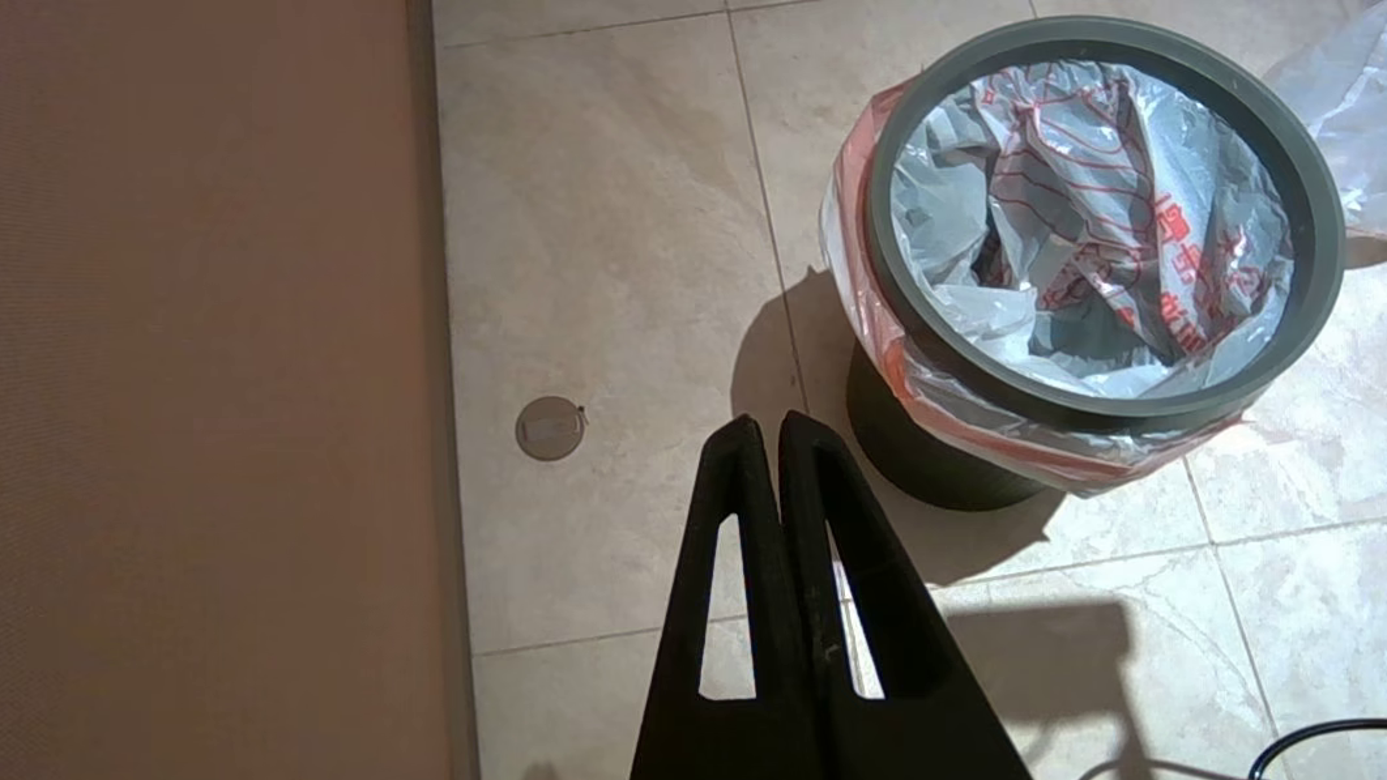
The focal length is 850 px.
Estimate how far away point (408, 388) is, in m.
0.628
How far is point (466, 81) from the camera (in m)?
0.860
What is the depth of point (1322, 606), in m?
0.663
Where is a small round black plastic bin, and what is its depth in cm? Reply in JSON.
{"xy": [940, 474], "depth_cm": 63.9}
